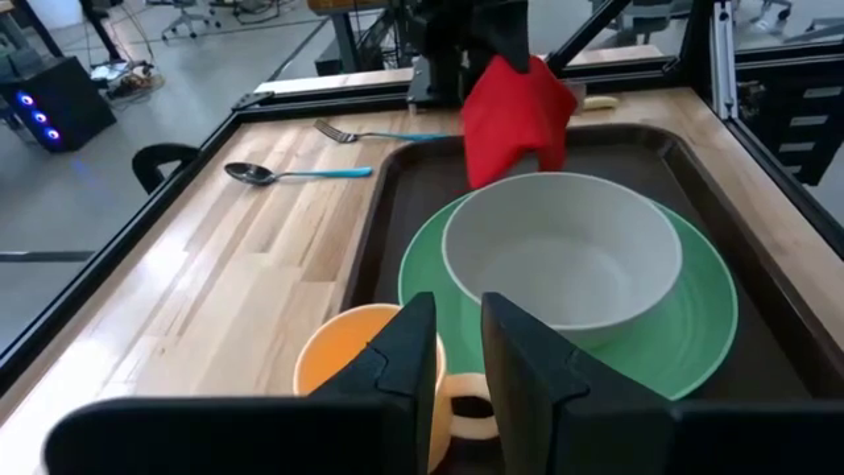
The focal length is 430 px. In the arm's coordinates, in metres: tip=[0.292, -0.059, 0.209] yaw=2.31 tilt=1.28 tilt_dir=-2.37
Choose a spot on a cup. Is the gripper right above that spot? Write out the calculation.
Cup: pixel (340, 338)
Going straight down, the gripper lands: below the image
Gap right in the image ≈ -0.076 m
Gap up in the image ≈ 0.099 m
Image right, in the arm's axes = (cos(yaw), sin(yaw)) = (cos(2.31), sin(2.31)) = (-0.674, 0.739)
Image up, in the arm's axes = (-sin(yaw), cos(yaw)) = (-0.739, -0.674)
Move = gap right × image right + gap up × image up = -0.076 × (-0.674, 0.739) + 0.099 × (-0.739, -0.674) = (-0.022, -0.123) m
Goal = tip + move = (0.292, -0.059) + (-0.022, -0.123) = (0.270, -0.182) m
Length of the move = √((-0.022)² + (-0.123)²) = 0.125 m
Lined up (within 0.02 m)? 0.125 ≥ 0.02, so no
